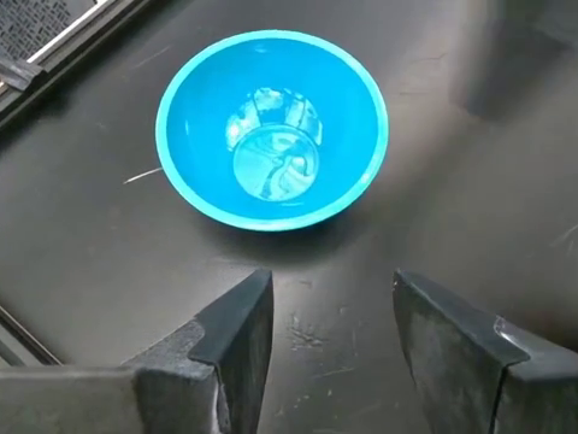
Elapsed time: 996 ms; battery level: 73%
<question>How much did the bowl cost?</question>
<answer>I can't tell the bowl's price from the photo.</answer>
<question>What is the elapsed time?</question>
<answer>The elapsed time is 996 ms.</answer>
<question>What's the distance from the claw tips to the blue bowl at column 271, row 125, in inches? Return JSON.</question>
<answer>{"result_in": 9.7}</answer>
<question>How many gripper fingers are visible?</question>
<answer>Two gripper fingers are visible.</answer>
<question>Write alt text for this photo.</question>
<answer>A shiny bright blue bowl sits on a dark, scuffed surface in front of two dark gripper fingers.</answer>
